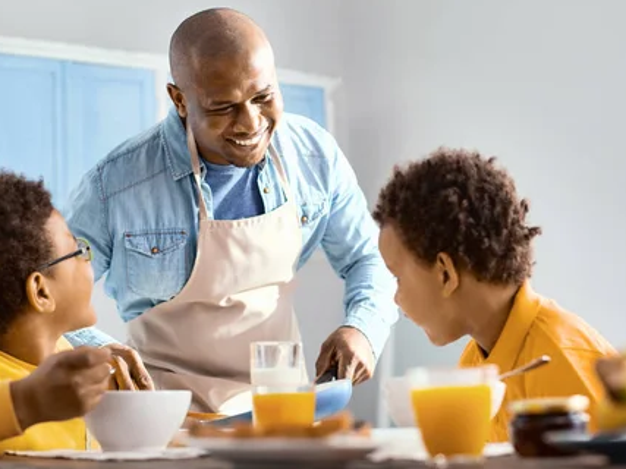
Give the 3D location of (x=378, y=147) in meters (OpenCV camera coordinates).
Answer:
(0.35, -0.46, 6.07)

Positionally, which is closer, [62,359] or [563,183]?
[62,359]

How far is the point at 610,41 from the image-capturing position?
15.7ft

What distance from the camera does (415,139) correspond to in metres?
5.84

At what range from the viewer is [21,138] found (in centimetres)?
472

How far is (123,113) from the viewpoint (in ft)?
16.4

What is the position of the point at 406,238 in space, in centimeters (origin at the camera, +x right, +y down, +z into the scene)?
(16, 1, 191)

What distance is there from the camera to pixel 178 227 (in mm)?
2546

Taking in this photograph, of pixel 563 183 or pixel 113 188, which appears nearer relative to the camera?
pixel 113 188

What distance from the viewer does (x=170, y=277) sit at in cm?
254

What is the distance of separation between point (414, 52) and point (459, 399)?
4.86 meters

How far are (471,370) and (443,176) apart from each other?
2.47 ft

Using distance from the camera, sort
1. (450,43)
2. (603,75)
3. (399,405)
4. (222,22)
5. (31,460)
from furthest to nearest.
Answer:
1. (450,43)
2. (603,75)
3. (222,22)
4. (399,405)
5. (31,460)

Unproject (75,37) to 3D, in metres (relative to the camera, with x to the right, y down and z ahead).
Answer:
(-1.11, -0.92, 5.38)

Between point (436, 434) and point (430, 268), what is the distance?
74 cm

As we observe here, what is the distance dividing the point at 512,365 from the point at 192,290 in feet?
3.26

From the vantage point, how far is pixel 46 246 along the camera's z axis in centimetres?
172

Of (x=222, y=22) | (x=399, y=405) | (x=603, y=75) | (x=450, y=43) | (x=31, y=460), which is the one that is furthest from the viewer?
(x=450, y=43)

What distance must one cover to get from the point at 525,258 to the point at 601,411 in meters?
0.92

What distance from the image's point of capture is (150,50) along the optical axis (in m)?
5.57

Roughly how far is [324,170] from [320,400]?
3.26ft

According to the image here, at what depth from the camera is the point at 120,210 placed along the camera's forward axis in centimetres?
253

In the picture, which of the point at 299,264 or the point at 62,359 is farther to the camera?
the point at 299,264
